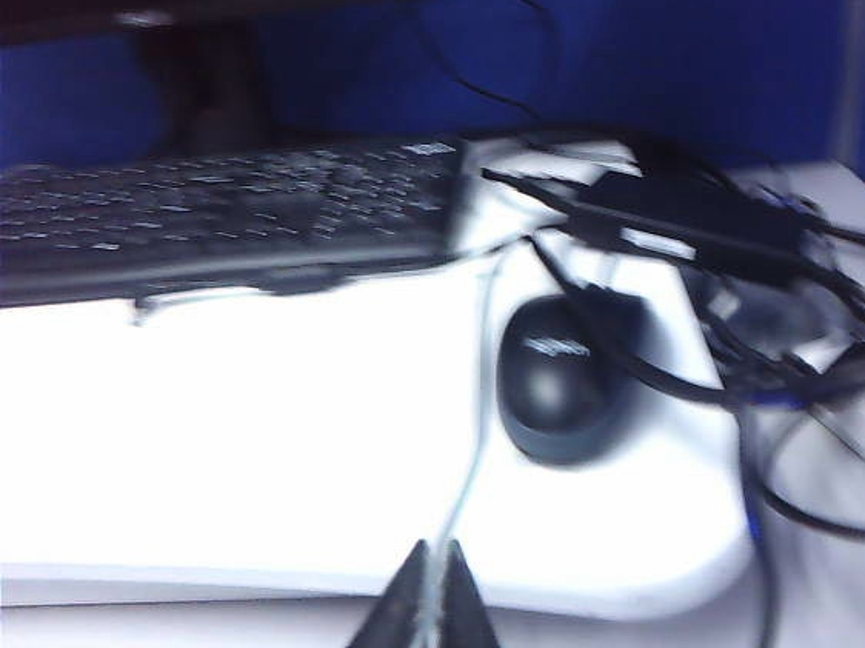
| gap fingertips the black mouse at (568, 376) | 16.5 cm |
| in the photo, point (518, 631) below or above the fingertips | below |
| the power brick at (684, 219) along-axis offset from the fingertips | 28.5 cm |
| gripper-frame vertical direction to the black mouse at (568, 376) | down |
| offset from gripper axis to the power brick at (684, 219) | 10.4 cm to the right, then 9.3 cm down |
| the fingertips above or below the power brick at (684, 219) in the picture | below |
